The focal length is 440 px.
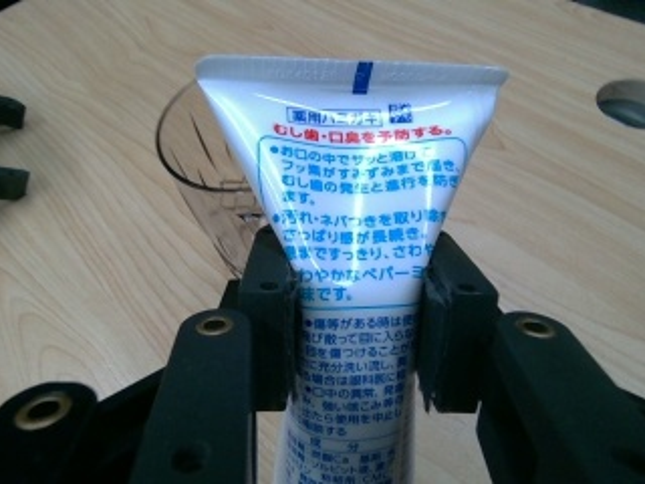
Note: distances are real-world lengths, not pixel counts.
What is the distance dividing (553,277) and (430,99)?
0.625 feet

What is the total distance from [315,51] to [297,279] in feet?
1.059

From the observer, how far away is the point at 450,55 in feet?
1.119

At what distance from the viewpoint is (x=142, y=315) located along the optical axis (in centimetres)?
24.8

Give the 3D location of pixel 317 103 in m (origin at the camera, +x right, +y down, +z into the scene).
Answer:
(-0.001, -0.026, 0.083)

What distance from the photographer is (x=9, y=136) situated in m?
0.346

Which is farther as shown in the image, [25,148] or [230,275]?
[25,148]

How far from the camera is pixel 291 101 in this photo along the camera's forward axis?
84mm

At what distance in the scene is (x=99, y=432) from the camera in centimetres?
6.0

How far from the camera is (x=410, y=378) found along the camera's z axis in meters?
0.090

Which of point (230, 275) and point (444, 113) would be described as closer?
point (444, 113)

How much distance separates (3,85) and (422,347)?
0.456 m

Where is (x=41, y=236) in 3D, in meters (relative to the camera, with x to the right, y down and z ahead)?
(-0.188, -0.003, 0.287)

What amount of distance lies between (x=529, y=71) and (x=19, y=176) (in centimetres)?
36.7

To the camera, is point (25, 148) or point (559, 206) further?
point (25, 148)

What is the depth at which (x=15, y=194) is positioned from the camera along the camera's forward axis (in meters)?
0.296

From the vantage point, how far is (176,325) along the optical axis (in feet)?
0.796

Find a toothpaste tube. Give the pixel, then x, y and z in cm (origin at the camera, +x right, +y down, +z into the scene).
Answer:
(355, 202), at (0.6, -0.7, 8.3)
